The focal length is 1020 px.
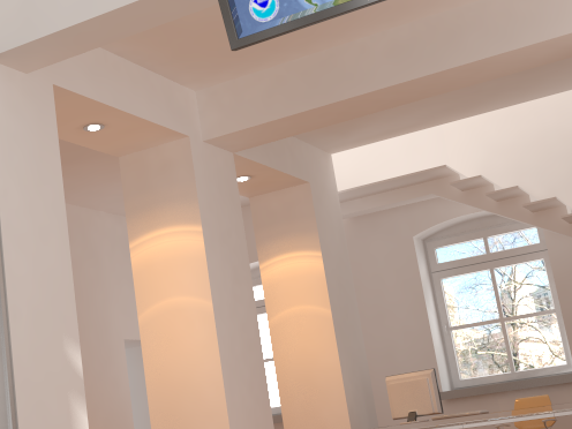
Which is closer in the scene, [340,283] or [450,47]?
[450,47]

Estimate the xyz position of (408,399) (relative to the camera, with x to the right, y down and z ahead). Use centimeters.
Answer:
(103, 158, 895)

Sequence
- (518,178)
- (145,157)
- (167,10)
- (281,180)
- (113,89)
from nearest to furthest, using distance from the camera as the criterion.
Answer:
(167,10) < (113,89) < (145,157) < (281,180) < (518,178)

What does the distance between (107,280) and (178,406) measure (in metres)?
3.86

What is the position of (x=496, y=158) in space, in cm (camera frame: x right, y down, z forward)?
(214, -58, 1078)

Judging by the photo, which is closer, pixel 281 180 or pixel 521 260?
pixel 281 180

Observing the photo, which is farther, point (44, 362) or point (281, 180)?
point (281, 180)

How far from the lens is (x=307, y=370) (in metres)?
9.28

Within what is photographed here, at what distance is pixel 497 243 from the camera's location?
504 inches

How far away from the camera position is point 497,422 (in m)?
8.34

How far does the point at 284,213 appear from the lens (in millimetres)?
9562

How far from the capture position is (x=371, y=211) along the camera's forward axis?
1073cm

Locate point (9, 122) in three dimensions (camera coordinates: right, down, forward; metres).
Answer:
(-1.53, -0.51, 5.53)

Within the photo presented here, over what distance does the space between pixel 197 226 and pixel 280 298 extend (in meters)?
2.29

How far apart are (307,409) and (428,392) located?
111 cm

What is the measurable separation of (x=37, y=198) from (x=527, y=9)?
11.1ft

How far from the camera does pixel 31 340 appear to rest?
17.4ft

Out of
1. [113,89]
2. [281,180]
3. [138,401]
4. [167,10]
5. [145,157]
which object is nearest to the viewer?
[167,10]

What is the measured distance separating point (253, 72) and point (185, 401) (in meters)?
2.44

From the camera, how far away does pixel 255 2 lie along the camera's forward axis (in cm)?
467

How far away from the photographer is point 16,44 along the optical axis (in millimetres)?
5374

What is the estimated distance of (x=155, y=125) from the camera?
23.3 feet

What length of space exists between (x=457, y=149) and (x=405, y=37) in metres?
4.02
